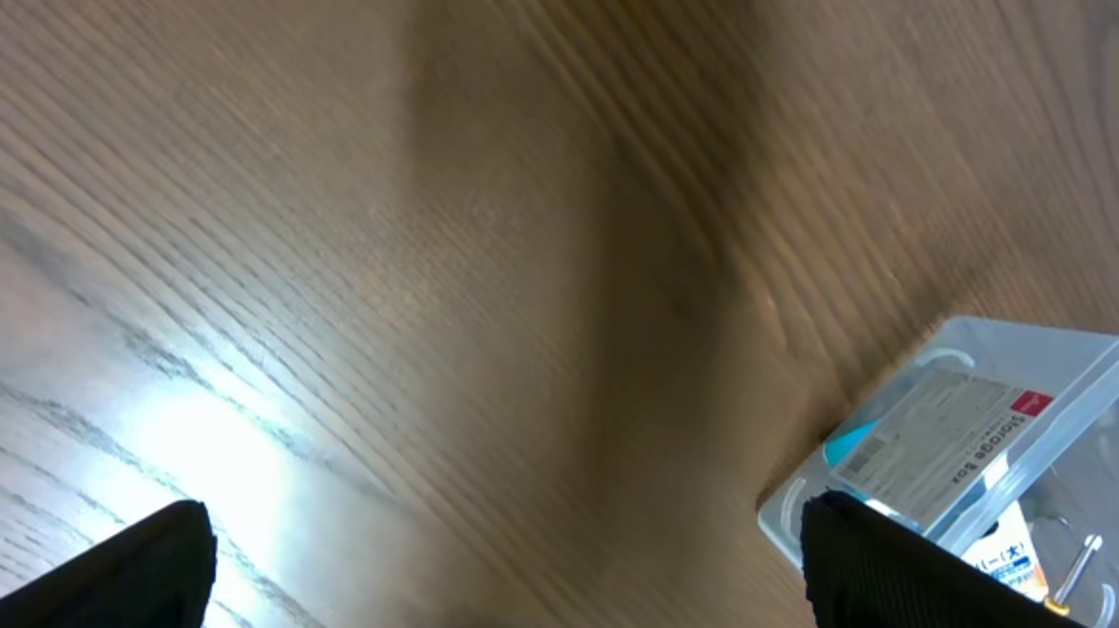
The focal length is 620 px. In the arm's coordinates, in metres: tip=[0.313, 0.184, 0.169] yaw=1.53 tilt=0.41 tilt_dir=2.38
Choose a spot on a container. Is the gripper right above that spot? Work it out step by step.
Container: at (1058, 350)
Spot straight below the gripper: (411, 320)
Offset right in the picture ≈ 0.276 m
Offset up in the picture ≈ -0.012 m
Picture right, in the arm's axes = (cos(yaw), sin(yaw)) = (cos(1.53), sin(1.53)) = (0.041, 0.999)
Picture up, in the arm's axes = (-sin(yaw), cos(yaw)) = (-0.999, 0.041)
Move = offset right · picture right + offset up · picture up = 0.276 · (0.041, 0.999) + (-0.012) · (-0.999, 0.041) = (0.023, 0.275) m
New position = tip + move = (0.313, 0.184) + (0.023, 0.275) = (0.336, 0.459) m
Distance to move = √(0.023² + 0.275²) = 0.276 m
Lined up (within 0.02 m)? 0.276 ≥ 0.02, so no
